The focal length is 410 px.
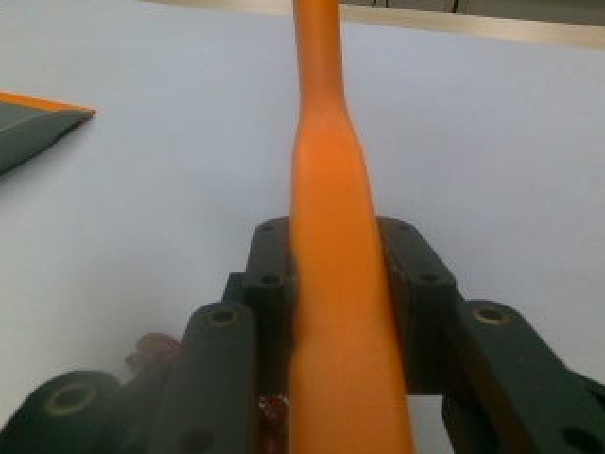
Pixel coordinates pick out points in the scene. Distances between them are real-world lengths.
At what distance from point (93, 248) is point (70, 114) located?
10.8cm

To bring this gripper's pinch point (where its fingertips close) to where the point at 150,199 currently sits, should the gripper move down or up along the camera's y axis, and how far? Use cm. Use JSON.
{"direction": "up", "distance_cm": 2.0}

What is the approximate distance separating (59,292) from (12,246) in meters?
0.04

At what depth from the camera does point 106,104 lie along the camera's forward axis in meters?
0.27

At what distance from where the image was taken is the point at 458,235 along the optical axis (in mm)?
187

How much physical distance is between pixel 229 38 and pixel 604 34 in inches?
13.06

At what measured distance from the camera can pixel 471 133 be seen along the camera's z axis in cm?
24.0

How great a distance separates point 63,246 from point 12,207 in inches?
1.87

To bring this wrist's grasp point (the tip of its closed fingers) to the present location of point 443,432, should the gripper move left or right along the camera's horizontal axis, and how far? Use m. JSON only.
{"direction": "right", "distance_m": 0.032}

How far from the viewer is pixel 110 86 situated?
291mm

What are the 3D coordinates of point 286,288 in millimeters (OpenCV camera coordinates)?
(-3, 12, 77)

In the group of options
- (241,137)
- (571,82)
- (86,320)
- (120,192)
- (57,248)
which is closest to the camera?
(86,320)

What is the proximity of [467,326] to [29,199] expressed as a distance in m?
0.23

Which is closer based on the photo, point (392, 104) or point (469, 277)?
point (469, 277)

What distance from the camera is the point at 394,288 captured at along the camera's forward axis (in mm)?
81

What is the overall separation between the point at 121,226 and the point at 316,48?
139 millimetres

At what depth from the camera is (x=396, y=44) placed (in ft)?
1.06

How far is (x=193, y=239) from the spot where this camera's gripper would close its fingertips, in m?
0.10

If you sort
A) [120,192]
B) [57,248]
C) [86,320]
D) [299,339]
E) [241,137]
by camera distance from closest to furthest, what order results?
[299,339]
[86,320]
[57,248]
[120,192]
[241,137]

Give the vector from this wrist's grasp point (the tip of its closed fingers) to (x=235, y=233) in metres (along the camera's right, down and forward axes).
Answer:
(-0.038, -0.003, 0.079)

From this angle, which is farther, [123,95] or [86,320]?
[123,95]

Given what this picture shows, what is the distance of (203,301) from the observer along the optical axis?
16.7cm

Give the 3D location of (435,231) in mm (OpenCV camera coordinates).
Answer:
(61, 2, 189)

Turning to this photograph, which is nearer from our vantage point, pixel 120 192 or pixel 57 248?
pixel 57 248

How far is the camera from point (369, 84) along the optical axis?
0.28 meters

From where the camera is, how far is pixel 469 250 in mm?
181

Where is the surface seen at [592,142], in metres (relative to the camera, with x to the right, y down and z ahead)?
(0.163, -0.047, 0.231)
